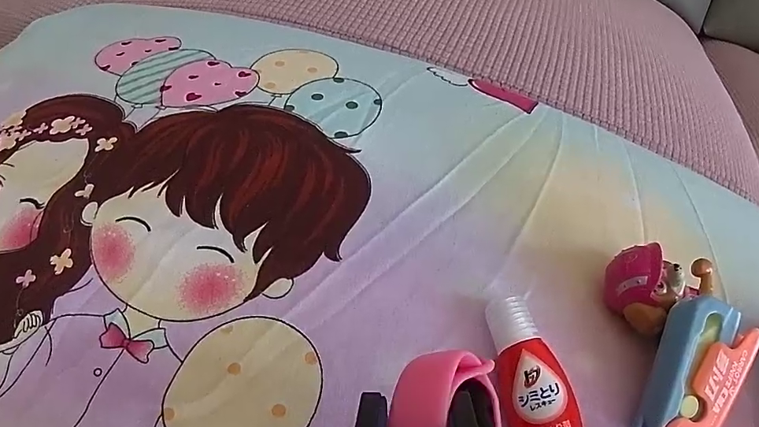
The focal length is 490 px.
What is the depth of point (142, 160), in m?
0.23
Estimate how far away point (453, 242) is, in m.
0.23
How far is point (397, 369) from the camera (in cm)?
19.5
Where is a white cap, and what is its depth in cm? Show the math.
Location: (509, 319)
Edges: (499, 297), (517, 342)
Span in pixels = √((517 − 499)² + (342 − 297)²) = 48 px
Real span ≈ 2.1 cm
Distance from the camera = focal length × real span ÷ span in pixels = 490 × 2.1 ÷ 48 = 21.4 cm
